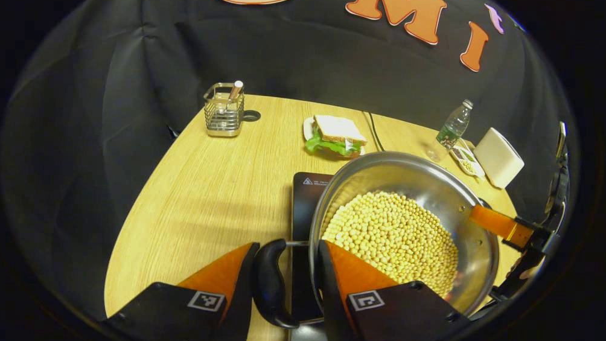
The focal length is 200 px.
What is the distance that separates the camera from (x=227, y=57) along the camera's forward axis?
1.576 feet

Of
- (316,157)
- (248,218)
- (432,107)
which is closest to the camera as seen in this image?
(248,218)

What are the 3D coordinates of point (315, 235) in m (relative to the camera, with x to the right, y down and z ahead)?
(0.009, 0.048, 0.119)

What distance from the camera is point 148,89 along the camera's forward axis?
441 mm

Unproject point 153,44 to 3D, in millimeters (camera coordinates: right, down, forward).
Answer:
(-479, -469, 350)

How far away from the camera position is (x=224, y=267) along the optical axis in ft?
0.308

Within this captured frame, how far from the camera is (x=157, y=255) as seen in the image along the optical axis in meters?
0.161

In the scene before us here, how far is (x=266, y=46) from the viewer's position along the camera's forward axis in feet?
1.512

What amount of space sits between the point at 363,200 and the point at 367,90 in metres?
0.536

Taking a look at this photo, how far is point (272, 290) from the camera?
87 mm

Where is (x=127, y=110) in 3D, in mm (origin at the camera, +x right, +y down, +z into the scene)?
(-542, -209, 387)

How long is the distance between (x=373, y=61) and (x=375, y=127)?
0.253 m

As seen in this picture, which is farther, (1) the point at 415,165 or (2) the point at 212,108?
(2) the point at 212,108

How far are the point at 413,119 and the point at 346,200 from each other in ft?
2.274

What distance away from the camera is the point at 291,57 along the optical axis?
495 mm

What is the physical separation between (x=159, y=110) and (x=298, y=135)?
21.44 inches

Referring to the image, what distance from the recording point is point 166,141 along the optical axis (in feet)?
1.993

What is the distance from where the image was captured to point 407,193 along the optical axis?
0.765 feet

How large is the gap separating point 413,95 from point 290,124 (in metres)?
0.516

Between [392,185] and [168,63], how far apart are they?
2.431 feet

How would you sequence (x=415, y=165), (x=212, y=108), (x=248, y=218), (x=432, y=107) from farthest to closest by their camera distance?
(x=432, y=107)
(x=212, y=108)
(x=248, y=218)
(x=415, y=165)

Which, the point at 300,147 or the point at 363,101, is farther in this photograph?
the point at 363,101

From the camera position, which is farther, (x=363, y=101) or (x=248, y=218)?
(x=363, y=101)
